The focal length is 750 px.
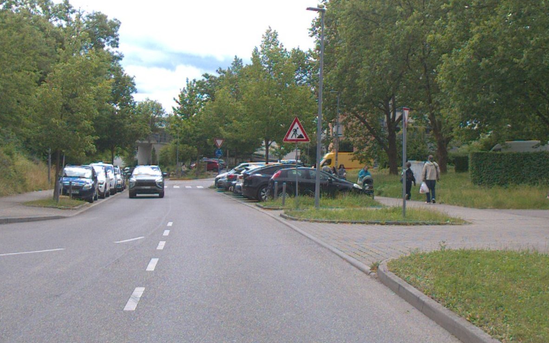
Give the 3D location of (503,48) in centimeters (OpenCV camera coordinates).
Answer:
(988, -505, 3251)

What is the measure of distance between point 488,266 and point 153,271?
14.9 ft

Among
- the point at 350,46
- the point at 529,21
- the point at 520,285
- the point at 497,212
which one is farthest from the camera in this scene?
the point at 350,46

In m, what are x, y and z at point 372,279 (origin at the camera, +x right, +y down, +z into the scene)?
(1.29, 1.36, 9.96)

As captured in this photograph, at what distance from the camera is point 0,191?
1200 inches

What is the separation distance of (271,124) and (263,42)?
17.6 ft

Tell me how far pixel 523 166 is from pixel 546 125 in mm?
6393

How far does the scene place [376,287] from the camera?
9371mm

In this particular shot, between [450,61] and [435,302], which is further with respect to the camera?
[450,61]

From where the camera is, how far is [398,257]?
36.8 ft

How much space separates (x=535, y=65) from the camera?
104 ft

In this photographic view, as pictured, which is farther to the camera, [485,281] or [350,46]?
[350,46]

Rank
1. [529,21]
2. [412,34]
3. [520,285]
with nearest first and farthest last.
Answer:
1. [520,285]
2. [529,21]
3. [412,34]

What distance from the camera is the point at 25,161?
4160 centimetres

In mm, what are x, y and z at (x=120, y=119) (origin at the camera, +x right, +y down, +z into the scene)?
(-11682, -3754, 56558)

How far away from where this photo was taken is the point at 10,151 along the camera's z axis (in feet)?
122

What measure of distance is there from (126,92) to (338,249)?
4753cm

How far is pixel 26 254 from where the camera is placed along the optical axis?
1251 cm

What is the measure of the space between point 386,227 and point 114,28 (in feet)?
177

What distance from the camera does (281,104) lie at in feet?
141

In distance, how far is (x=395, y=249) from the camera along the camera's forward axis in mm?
13080

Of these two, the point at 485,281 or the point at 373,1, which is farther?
the point at 373,1

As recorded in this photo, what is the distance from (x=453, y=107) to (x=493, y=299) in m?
31.6
